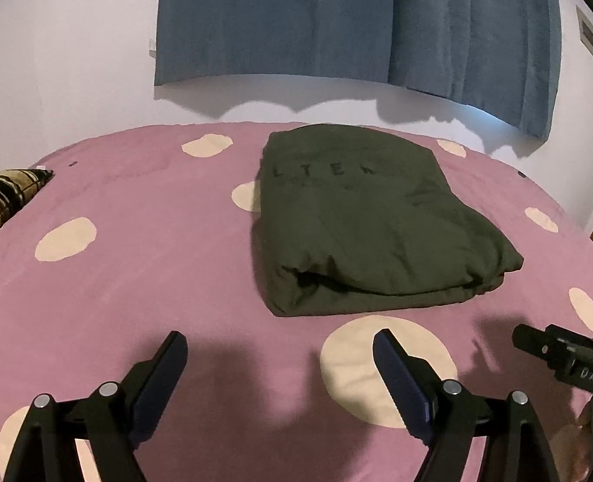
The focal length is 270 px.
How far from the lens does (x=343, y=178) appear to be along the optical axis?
0.941 ft

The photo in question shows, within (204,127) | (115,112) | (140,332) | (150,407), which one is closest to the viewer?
(150,407)

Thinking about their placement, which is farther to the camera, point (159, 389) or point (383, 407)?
point (383, 407)

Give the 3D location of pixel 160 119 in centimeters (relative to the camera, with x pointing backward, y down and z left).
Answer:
(-74.9, -42.3, 45.3)

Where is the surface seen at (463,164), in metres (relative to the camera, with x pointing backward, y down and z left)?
(-0.532, -0.192, -0.407)

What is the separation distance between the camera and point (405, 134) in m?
0.623

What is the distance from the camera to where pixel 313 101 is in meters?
0.762

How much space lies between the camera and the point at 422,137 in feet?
2.039

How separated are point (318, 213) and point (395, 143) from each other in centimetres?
21.3

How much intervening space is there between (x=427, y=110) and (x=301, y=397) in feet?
3.133

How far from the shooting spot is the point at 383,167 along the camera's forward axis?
31.8cm

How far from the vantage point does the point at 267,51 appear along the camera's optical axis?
1.903ft

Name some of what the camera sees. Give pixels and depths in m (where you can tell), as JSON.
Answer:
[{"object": "white wall", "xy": [61, 67]}, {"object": "dark green folded garment", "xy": [365, 223], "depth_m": 0.241}, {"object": "pink spotted bedspread", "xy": [148, 284], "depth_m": 0.213}]

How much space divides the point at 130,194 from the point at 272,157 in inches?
8.73

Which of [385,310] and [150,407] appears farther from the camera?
[385,310]

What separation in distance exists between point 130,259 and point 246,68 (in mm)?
613

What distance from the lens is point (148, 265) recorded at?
231 millimetres

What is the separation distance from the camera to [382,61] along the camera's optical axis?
62.9 centimetres
